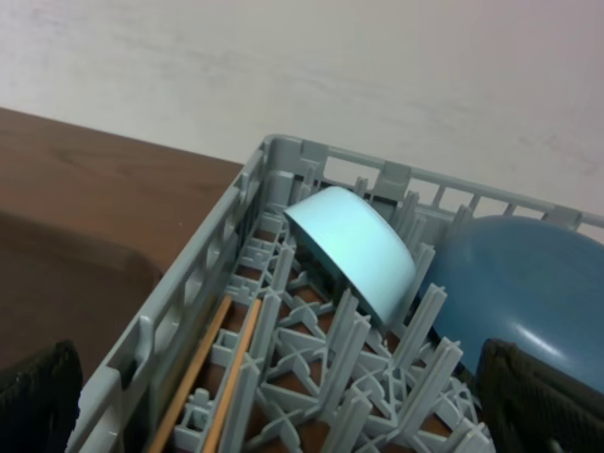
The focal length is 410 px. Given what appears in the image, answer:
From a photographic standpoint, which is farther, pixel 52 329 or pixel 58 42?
pixel 58 42

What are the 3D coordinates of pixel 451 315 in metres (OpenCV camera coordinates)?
(0.108, 0.065, 0.306)

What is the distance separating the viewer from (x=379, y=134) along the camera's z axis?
563 millimetres

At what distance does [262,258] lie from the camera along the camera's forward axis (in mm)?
398

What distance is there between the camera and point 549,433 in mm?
76

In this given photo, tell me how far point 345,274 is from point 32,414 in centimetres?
21.2

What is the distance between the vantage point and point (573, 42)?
500mm

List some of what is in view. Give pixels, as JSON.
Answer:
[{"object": "chopsticks", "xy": [235, 364]}]

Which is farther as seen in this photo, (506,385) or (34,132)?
(34,132)

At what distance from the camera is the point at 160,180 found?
514 millimetres

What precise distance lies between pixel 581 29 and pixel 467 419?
466 mm

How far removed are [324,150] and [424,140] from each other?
17.5 centimetres

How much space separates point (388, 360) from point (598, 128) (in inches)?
17.47

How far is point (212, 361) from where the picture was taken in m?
0.29

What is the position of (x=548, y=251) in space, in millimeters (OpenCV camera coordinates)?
(195, 19, 339)

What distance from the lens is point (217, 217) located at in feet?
0.91

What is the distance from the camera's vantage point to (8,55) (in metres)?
0.55

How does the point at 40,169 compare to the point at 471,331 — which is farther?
the point at 40,169
